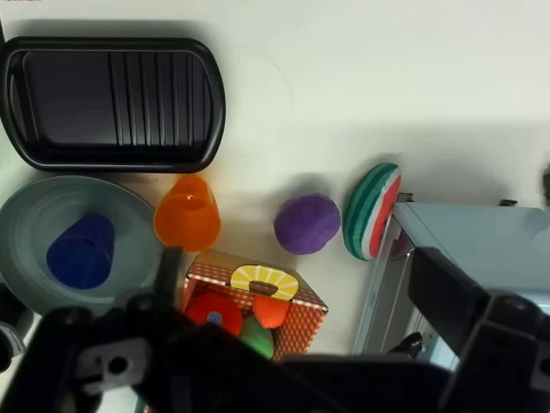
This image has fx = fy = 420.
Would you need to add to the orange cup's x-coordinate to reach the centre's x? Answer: Yes.
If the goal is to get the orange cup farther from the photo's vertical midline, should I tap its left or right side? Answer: Right.
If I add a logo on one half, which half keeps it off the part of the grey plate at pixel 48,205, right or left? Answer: Right.
